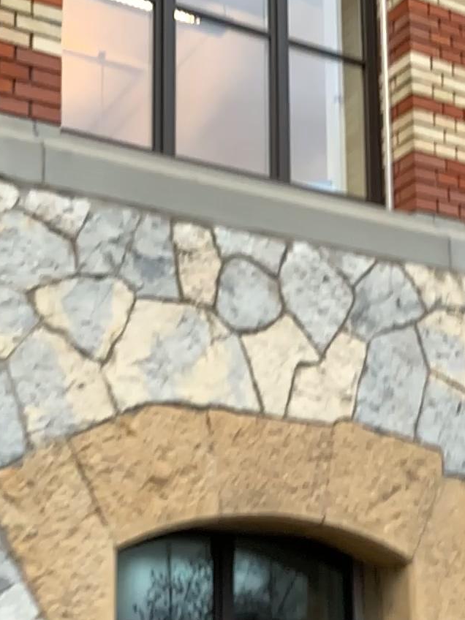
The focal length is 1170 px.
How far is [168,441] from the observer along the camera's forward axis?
4.32m

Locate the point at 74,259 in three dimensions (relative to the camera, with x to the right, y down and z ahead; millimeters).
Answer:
(-578, -180, 4361)

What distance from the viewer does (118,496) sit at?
4.17 metres

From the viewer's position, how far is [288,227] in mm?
4886

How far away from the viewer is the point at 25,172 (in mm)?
4382

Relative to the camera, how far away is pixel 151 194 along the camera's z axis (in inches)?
182

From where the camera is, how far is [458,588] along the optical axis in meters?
4.77

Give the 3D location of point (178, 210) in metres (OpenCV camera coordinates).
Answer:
(-0.21, -0.39, 4.65)

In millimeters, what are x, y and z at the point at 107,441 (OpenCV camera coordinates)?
(-447, 471, 4199)

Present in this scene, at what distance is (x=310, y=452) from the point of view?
4603 millimetres

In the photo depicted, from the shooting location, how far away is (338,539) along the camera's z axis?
15.3 feet

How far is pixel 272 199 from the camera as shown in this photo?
4.89 meters
